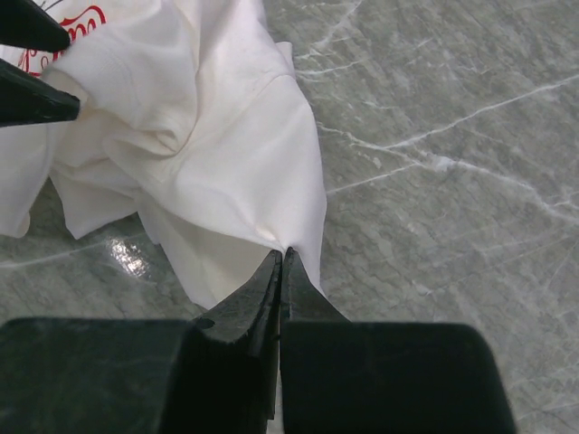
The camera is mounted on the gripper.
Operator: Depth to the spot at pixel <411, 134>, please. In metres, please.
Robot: approximately 0.292 metres
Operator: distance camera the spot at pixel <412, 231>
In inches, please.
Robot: approximately 11.1 inches
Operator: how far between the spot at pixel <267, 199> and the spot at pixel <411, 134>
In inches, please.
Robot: approximately 6.9 inches
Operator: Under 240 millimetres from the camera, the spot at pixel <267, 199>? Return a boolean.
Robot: true
